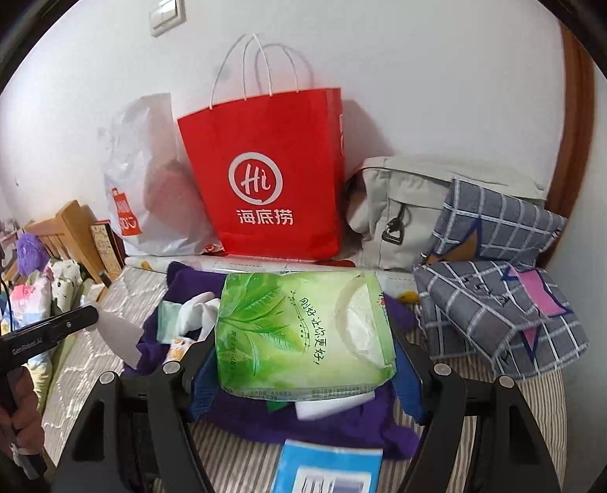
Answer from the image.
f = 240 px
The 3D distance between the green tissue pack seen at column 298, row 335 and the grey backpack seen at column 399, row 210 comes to 0.285 metres.
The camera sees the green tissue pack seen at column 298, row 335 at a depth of 0.090 metres.
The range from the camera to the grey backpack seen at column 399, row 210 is 0.323 metres.
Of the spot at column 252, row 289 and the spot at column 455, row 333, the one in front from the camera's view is the spot at column 252, row 289.
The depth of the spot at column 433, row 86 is 0.286 metres.
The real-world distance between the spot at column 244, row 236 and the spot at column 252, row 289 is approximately 0.324 metres.
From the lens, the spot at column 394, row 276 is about 0.320 metres away.
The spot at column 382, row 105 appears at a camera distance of 0.332 metres.
